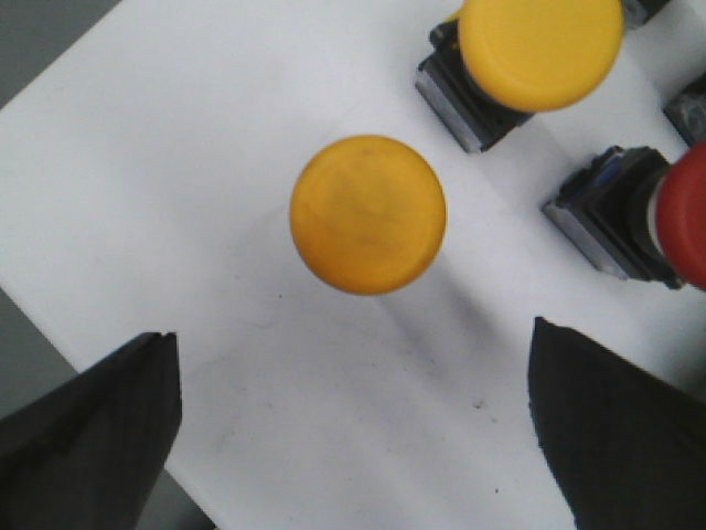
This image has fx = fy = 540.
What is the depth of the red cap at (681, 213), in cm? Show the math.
True size ≈ 2.8 cm
Edge pixels: (681, 159), (681, 275)
Size in pixels = 275 − 159 = 116 px
Distance from the camera = focal length × true size / size in pixels = 540 × 2.8 / 116 = 13.0 cm
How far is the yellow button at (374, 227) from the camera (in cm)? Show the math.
True size ≈ 3.8 cm
Edge pixels: (333, 145), (403, 285)
Size in pixels = √((403 − 333)² + (285 − 145)²) = 157 px
Distance from the camera = focal length × true size / size in pixels = 540 × 3.8 / 157 = 13.1 cm
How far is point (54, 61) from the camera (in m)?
0.202
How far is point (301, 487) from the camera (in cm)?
20.8
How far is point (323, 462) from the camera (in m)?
0.207
